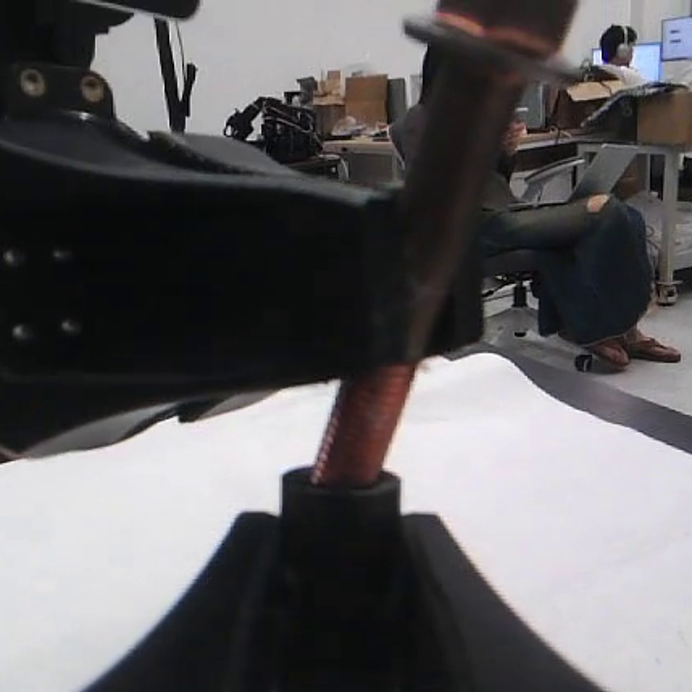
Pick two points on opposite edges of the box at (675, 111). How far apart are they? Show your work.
Actual size ≈ 21.4 cm
Edge pixels: (675, 91), (675, 144)
Size in the image = 144 − 91 = 53 px
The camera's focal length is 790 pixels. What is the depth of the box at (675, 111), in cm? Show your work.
Distance = focal length × actual size ÷ size in the image = 790 × 21.4 ÷ 53 = 319.0 cm
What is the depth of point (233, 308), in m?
0.112
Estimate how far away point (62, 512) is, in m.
0.598
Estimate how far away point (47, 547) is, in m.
0.552
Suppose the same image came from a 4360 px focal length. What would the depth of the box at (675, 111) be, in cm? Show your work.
Distance = focal length × actual size ÷ size in the image = 4360 × 21.4 ÷ 53 = 1760.5 cm
